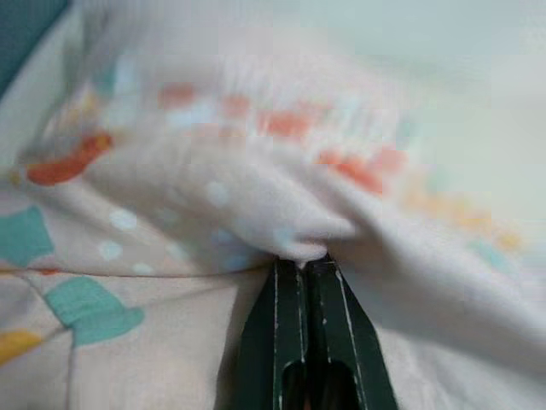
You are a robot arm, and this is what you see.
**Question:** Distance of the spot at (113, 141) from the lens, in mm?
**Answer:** 90 millimetres

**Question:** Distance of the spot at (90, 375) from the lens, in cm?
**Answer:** 7.0 centimetres

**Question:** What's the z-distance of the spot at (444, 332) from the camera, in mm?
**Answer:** 92 millimetres

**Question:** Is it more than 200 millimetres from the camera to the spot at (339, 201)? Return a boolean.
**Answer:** False

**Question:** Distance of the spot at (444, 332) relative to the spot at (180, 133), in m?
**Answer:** 0.087 metres

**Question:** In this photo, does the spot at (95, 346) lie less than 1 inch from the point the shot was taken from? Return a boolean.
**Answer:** False

